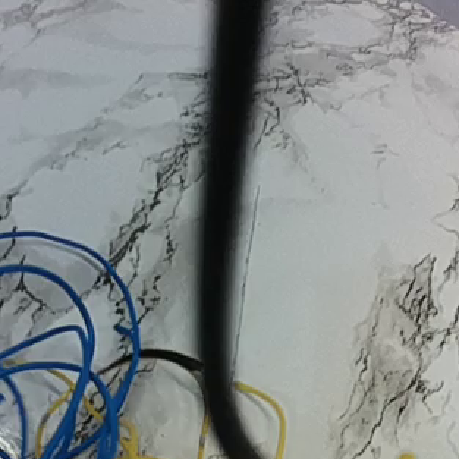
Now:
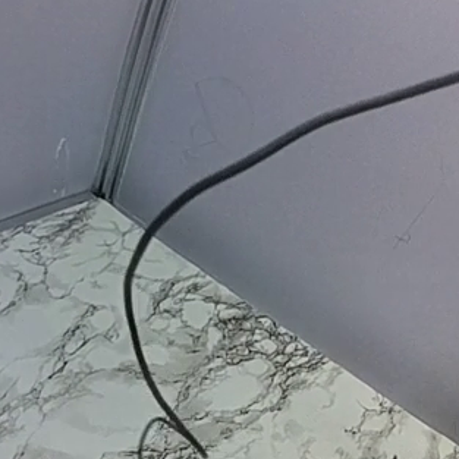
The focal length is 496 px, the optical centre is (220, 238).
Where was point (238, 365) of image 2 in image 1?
[342, 5]
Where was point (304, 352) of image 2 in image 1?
[424, 14]
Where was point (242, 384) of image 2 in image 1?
[353, 24]
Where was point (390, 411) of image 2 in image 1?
out of view
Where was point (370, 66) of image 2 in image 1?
out of view
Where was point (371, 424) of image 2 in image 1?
out of view
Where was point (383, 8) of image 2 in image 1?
out of view
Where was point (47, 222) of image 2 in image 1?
out of view
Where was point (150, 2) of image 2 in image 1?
out of view
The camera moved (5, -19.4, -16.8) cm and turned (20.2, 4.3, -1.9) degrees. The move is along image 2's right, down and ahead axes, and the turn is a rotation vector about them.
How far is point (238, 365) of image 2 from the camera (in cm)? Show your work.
Match in image 1: (342, 5)
Lens distortion: too large to triangulate
Depth by eye ~ 56.7 cm
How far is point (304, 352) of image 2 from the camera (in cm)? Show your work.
Match in image 1: (424, 14)
Lens distortion: too large to triangulate
Depth by eye ~ 62.1 cm
